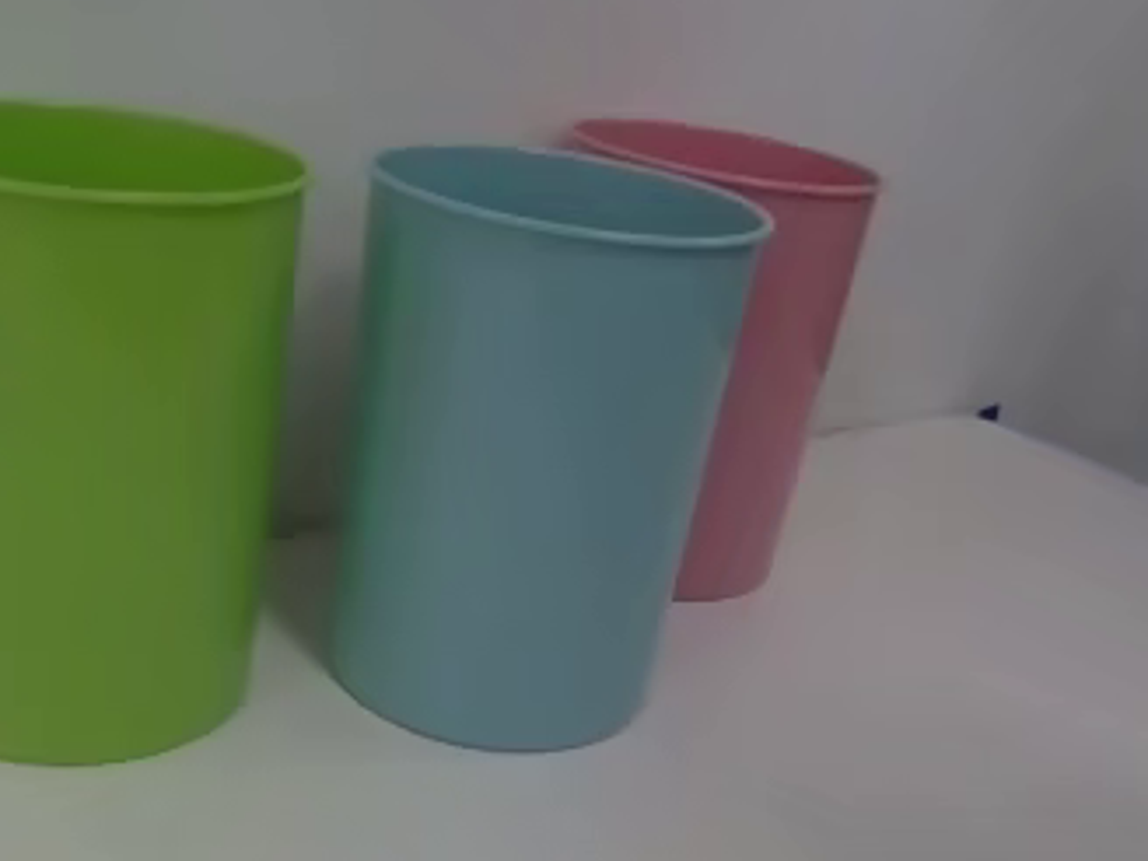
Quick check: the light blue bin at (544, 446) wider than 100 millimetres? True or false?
true
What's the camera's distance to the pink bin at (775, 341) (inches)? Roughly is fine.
25 inches
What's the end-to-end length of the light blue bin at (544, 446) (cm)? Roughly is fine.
26 centimetres
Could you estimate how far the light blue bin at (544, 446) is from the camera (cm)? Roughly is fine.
49 centimetres
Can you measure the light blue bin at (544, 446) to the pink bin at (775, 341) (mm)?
190 millimetres
